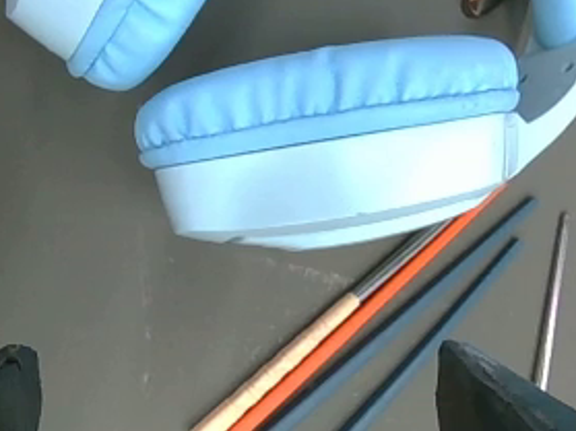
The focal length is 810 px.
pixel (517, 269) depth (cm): 33.4
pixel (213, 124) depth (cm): 20.9
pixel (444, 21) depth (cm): 31.8
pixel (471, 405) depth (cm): 12.8
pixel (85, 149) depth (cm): 27.3
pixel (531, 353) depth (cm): 33.8
